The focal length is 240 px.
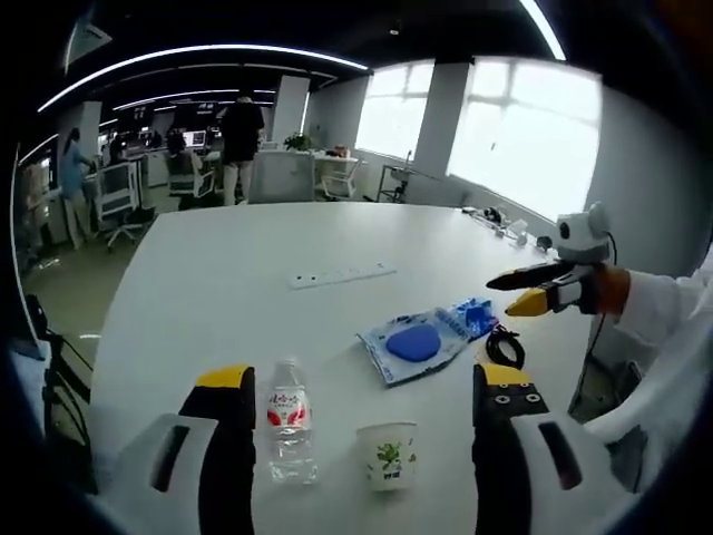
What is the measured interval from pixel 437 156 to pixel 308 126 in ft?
15.584

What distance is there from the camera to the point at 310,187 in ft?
5.164

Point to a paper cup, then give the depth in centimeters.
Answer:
(387,454), 18.8 centimeters

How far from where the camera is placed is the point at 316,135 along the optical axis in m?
5.625

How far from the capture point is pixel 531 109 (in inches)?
63.03

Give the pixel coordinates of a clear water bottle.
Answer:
(290,424)

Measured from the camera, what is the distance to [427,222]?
113.7 cm

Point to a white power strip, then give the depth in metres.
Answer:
(342, 274), 0.579 metres

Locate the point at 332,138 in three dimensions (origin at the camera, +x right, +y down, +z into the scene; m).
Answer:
(-0.762, -3.058, 5.042)

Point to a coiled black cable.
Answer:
[504,347]

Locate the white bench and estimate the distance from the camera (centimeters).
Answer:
[223,290], 43.3 centimeters

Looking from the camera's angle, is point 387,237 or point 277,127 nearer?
point 387,237

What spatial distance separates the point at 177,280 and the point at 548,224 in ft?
8.734

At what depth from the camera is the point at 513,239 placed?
1.290m

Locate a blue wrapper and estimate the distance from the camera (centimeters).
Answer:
(474, 318), 49.4 centimeters

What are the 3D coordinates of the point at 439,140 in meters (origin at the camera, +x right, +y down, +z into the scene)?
(1.009, -1.669, 2.714)

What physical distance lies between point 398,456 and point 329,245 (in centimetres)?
59.6

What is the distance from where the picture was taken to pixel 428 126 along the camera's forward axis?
2.812m

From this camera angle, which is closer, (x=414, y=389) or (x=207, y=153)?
(x=414, y=389)

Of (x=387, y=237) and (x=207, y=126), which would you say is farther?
(x=207, y=126)

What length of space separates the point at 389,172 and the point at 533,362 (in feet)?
10.784

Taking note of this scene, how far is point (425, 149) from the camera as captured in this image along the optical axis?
9.683ft

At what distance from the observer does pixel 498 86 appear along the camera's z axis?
182.3 centimetres
